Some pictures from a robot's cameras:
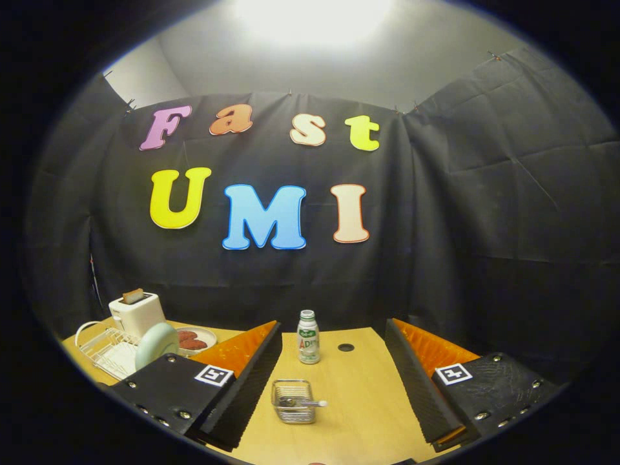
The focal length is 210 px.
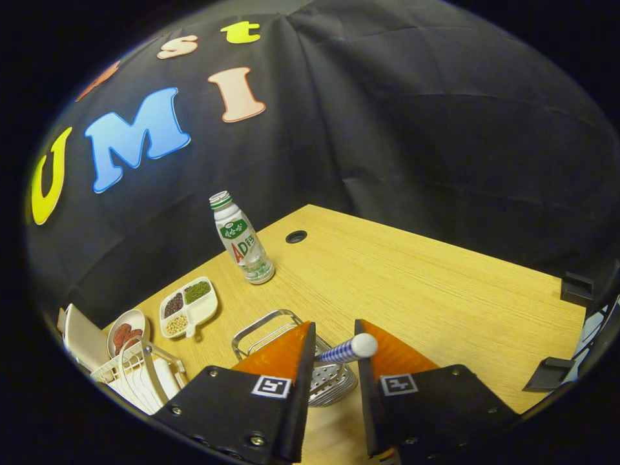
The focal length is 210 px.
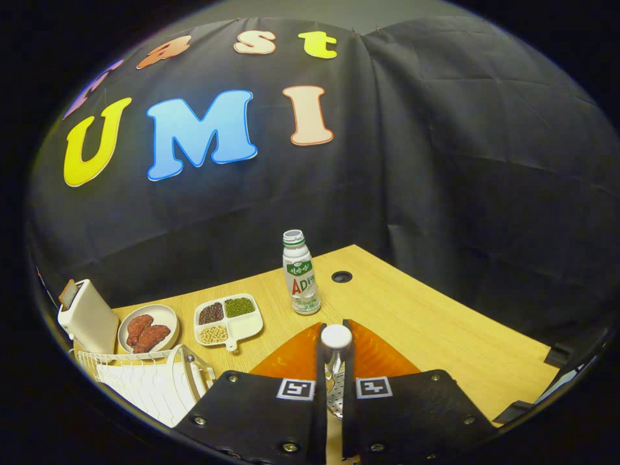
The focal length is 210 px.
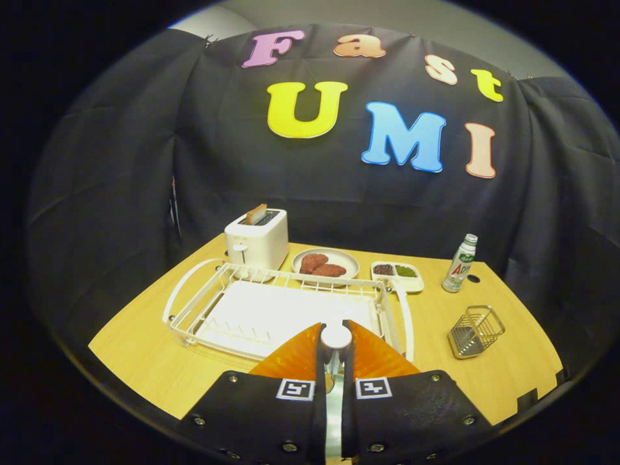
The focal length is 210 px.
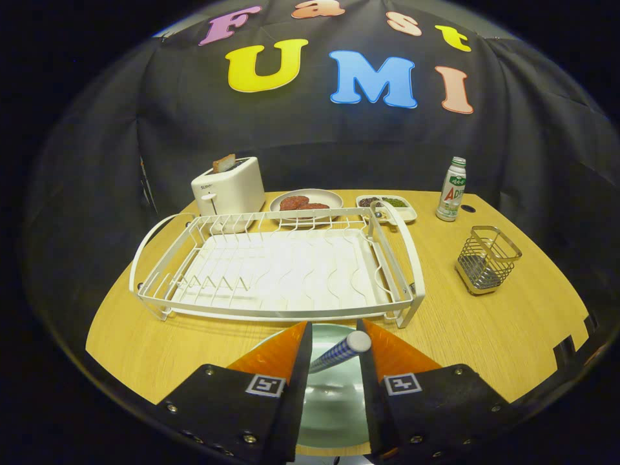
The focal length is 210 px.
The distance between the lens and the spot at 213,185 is 42 centimeters.
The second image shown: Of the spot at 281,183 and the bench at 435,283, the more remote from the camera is the spot at 281,183.
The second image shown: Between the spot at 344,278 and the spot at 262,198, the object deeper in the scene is the spot at 262,198.
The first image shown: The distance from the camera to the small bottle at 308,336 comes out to 49 centimeters.
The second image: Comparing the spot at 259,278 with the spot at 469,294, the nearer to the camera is the spot at 469,294.
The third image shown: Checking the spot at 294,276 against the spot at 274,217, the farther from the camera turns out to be the spot at 274,217.
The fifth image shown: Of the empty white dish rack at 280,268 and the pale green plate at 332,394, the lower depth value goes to the pale green plate.
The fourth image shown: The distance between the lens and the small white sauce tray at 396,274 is 59 centimeters.
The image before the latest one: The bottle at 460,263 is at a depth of 47 centimeters.
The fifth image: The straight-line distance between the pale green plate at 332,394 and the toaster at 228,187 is 45 centimeters.
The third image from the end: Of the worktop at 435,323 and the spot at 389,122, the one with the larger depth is the spot at 389,122.
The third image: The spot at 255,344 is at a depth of 34 centimeters.
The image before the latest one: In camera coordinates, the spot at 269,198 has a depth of 84 centimeters.
